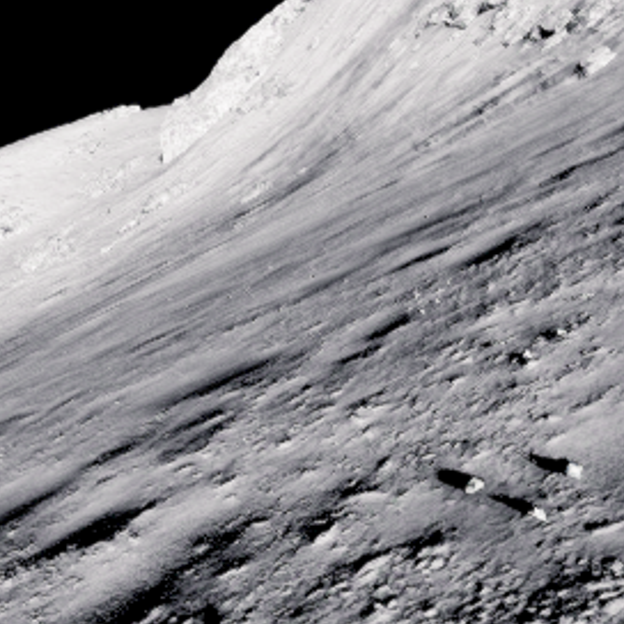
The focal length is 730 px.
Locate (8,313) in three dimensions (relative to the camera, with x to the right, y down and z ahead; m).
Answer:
(-14.85, 0.07, 33.94)

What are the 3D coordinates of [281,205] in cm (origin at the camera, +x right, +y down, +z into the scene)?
(-111, -349, 2354)

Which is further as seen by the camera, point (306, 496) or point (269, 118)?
point (269, 118)

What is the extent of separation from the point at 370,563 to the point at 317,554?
259 millimetres

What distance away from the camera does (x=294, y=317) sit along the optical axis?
6787 mm

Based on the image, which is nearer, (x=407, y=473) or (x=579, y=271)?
(x=407, y=473)

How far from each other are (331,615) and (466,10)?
29.9 meters

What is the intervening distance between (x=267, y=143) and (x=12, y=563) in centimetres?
3430

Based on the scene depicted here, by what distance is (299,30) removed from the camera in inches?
1947

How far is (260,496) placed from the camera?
3434mm

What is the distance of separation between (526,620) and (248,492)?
5.53ft

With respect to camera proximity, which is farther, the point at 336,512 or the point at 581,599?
the point at 336,512

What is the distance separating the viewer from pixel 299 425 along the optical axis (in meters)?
4.08

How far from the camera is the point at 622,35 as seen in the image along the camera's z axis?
1762 cm

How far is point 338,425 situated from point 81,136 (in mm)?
64040

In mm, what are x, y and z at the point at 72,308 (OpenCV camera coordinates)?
(-8728, -139, 25602)

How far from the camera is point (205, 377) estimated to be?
5.98 m

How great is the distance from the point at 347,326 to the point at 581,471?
10.4 feet

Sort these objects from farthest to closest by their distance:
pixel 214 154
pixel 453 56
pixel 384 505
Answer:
pixel 214 154
pixel 453 56
pixel 384 505

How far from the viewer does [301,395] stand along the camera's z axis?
14.9 feet

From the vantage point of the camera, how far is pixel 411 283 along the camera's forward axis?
20.2 feet

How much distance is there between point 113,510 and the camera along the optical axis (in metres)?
4.01

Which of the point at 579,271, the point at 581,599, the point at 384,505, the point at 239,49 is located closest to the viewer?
the point at 581,599
